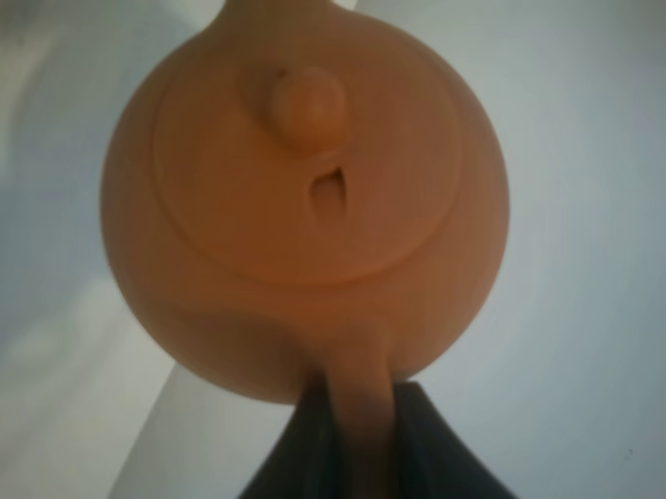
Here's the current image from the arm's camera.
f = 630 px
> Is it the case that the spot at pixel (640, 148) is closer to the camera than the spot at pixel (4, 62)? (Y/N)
N.
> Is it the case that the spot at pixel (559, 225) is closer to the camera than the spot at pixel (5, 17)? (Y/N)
N.
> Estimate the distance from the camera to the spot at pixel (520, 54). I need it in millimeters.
About 350 millimetres.
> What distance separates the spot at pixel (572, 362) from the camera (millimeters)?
About 392 millimetres.
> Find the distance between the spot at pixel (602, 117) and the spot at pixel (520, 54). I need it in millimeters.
About 61 millimetres.
